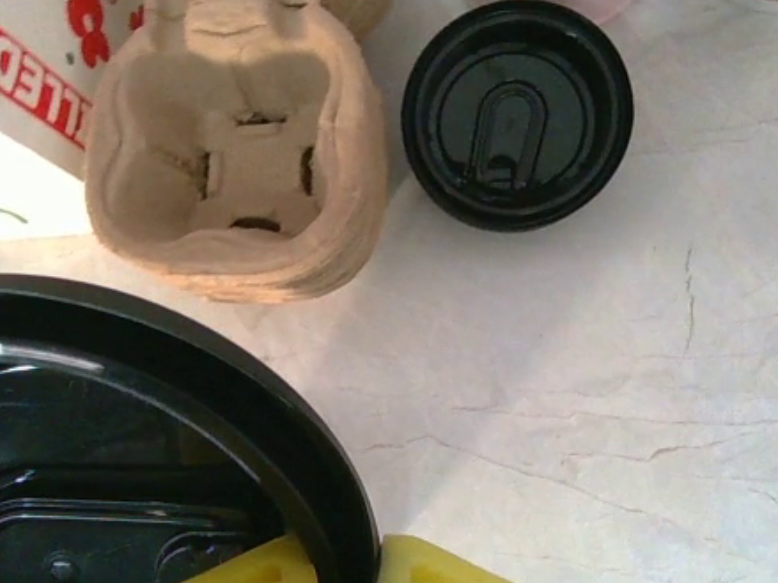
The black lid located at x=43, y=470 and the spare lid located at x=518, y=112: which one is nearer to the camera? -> The black lid
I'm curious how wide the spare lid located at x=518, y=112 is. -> 8.9 cm
